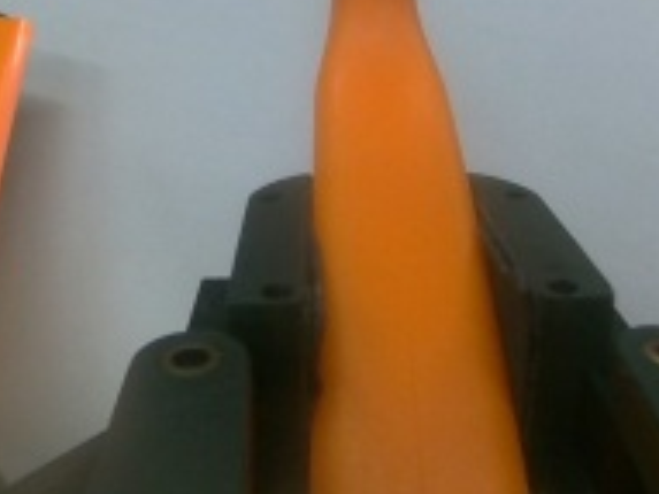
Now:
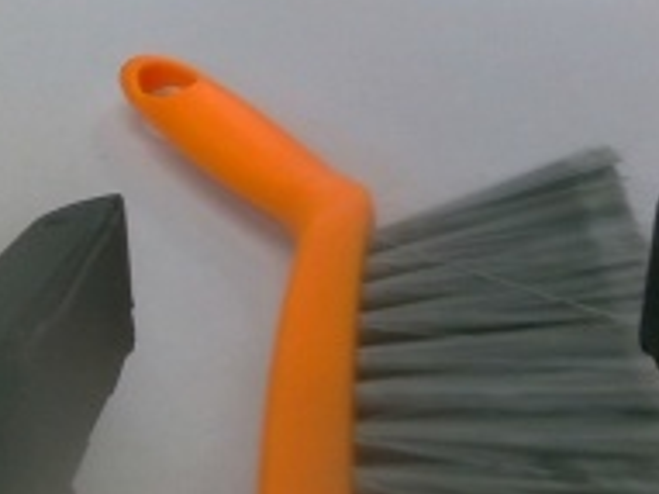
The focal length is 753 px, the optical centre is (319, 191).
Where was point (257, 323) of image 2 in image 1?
out of view
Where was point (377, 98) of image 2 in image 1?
hidden
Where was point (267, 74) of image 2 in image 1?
hidden
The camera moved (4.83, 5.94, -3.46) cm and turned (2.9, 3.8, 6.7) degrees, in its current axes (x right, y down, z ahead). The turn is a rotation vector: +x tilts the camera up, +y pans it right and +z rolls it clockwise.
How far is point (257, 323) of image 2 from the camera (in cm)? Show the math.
Same point in image 1: out of view, so can't triangulate
Depth by eye ≈ 16.7 cm
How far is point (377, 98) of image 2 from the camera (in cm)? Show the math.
Same point in image 1: hidden, so can't triangulate
Depth by eye ≈ 23.1 cm
